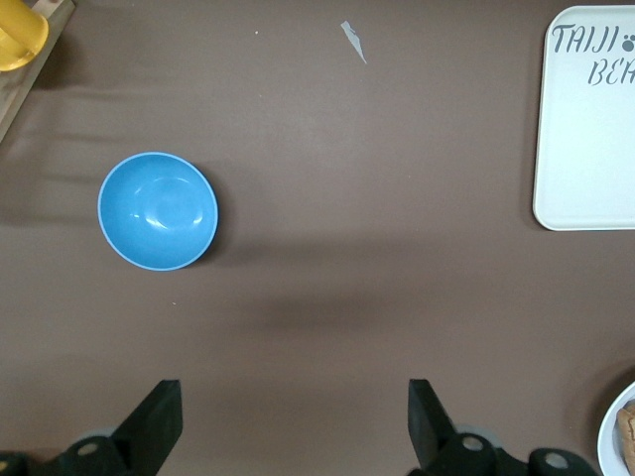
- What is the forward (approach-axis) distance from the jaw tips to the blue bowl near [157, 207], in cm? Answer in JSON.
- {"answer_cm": 31.5}
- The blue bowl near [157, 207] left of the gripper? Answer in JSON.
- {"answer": true}
